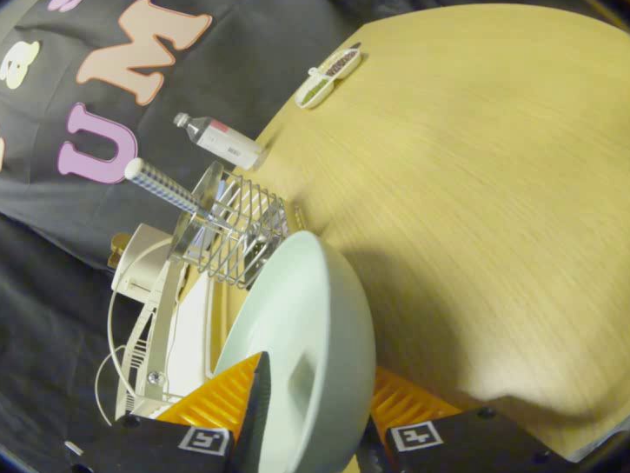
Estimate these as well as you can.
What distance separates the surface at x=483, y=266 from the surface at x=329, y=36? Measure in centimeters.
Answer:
74.7
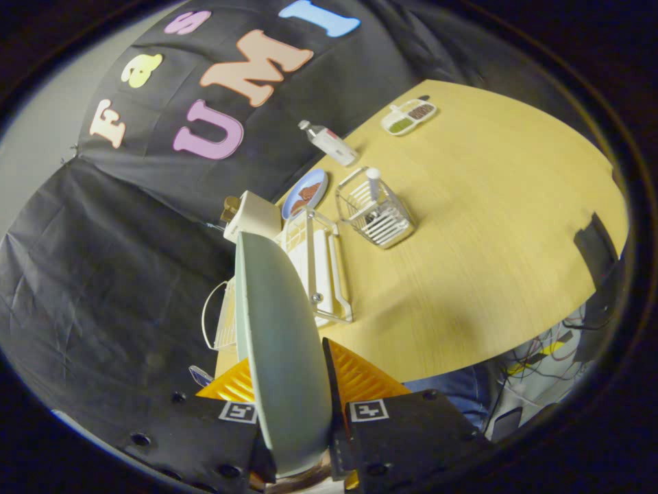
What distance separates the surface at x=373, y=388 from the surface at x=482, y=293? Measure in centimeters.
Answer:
22.7
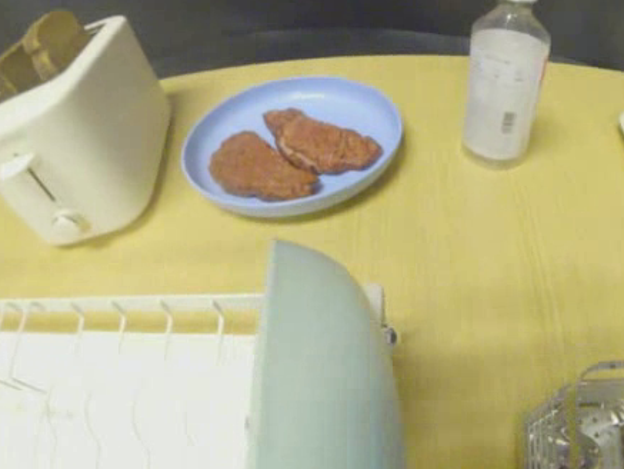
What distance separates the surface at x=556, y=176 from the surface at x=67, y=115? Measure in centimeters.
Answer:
41.5
